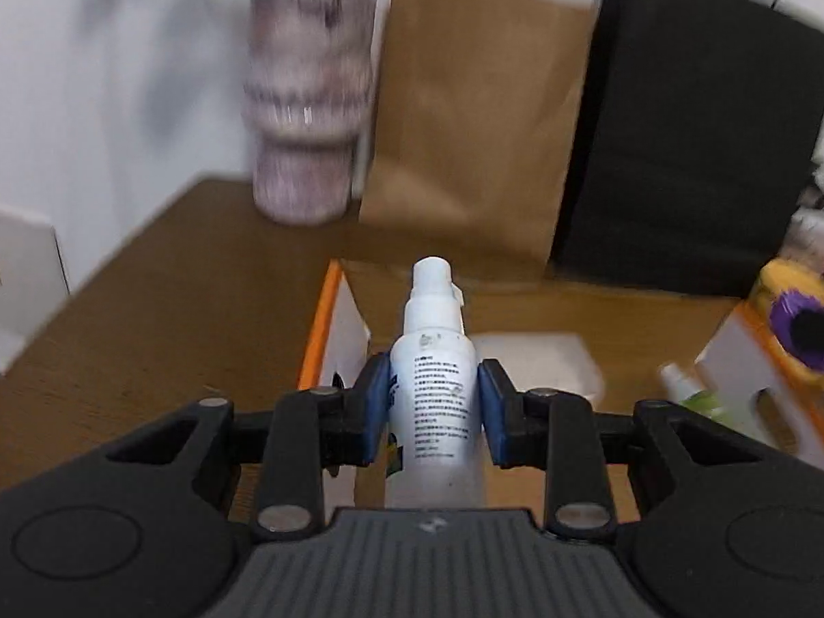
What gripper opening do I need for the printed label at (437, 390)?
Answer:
1.6 centimetres
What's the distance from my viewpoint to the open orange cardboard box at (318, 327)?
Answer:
28.1 centimetres
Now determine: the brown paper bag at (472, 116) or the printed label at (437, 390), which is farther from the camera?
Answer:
the brown paper bag
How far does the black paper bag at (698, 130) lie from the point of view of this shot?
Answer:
43.7 centimetres
